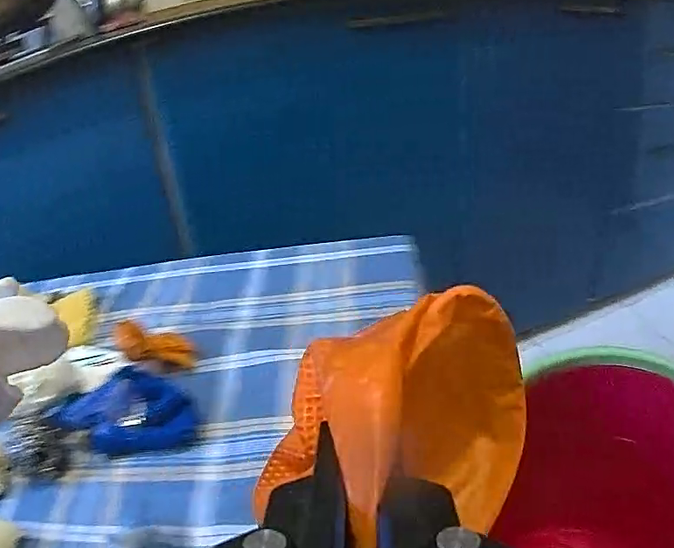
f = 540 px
the point at <595, 501> distance from viewpoint: 42.8 centimetres
d(the point at <528, 442>, the point at <595, 501>): 12.6 centimetres
the point at <427, 508> observed depth: 8.9 centimetres
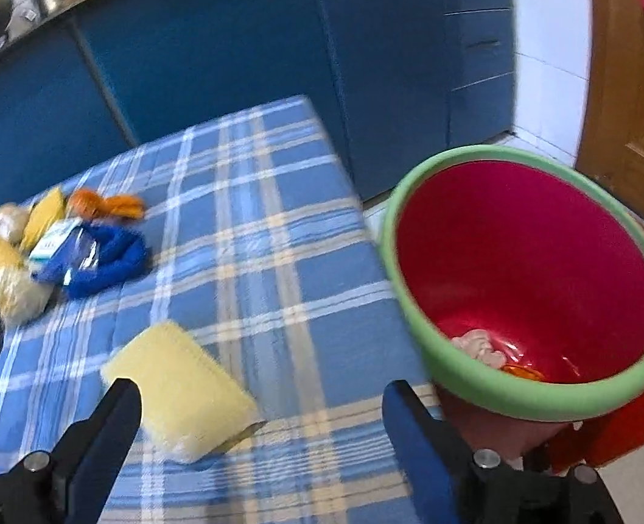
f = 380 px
the point at <366, 174> distance from viewpoint: 101.4 centimetres
d(the point at <525, 408>, the point at <515, 50>): 133.4 centimetres
the point at <515, 50> observed depth: 103.7 centimetres
